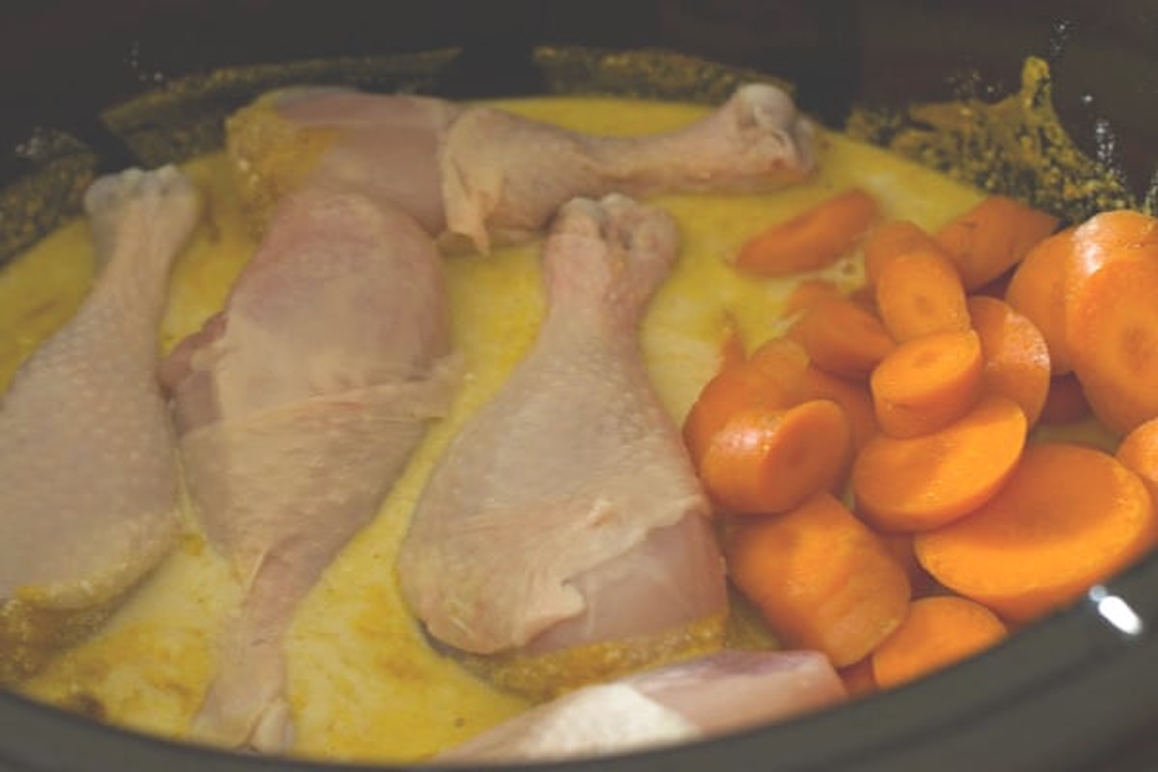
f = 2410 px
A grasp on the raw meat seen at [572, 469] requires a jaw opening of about 5.6 centimeters.
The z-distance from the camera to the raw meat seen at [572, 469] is 51.6 centimeters.
